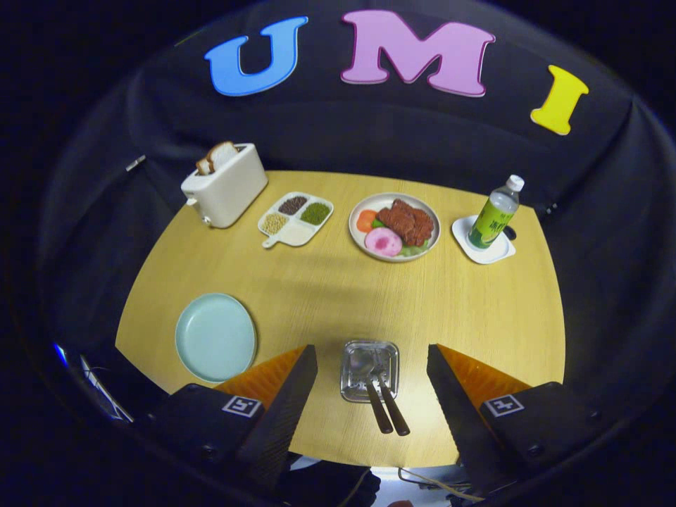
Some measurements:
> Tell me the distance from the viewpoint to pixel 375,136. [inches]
Its depth is about 21.7 inches.
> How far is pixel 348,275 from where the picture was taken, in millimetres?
It's about 448 millimetres away.
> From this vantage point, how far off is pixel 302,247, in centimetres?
About 51.1 centimetres from the camera.
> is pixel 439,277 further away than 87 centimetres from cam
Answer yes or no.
No.
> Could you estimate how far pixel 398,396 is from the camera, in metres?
Estimated at 0.289 metres.
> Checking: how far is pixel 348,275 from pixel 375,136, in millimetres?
Straight line: 436 millimetres.
